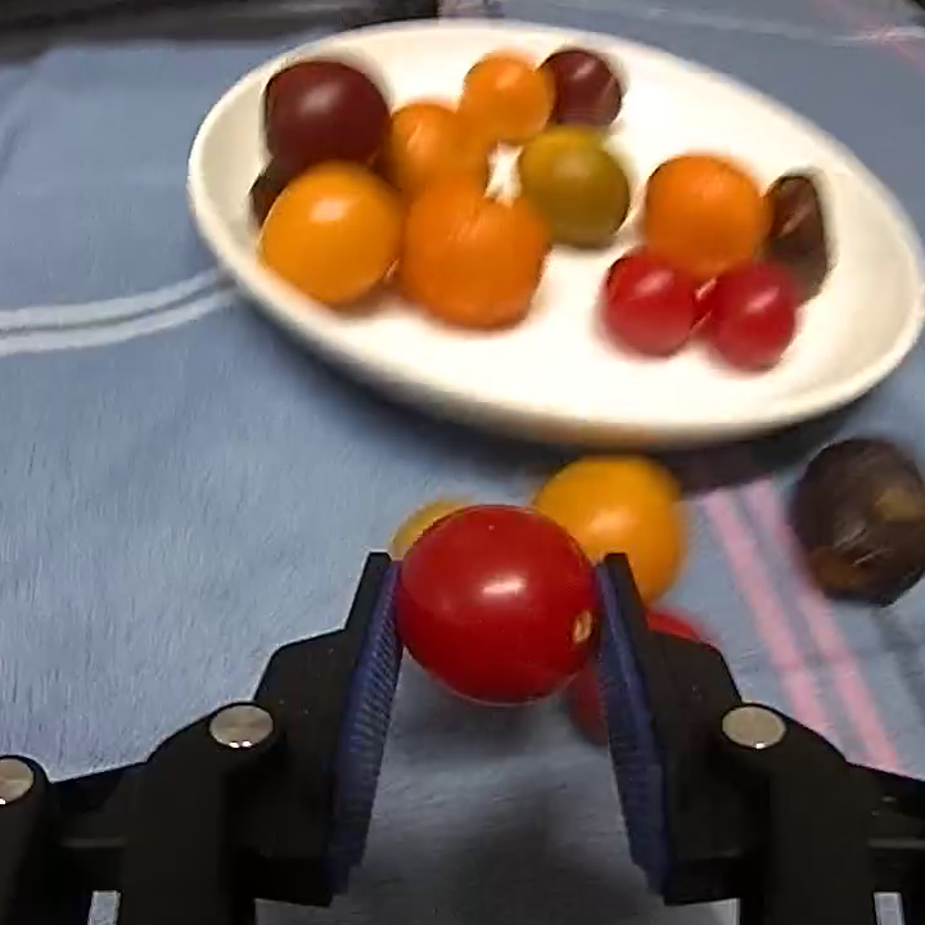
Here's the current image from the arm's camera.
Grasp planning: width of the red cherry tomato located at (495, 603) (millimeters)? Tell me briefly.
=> The red cherry tomato located at (495, 603) is approximately 28 mm in width.
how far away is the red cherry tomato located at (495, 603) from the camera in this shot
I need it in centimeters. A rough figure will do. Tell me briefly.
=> The red cherry tomato located at (495, 603) appears at a camera distance of 10 cm.
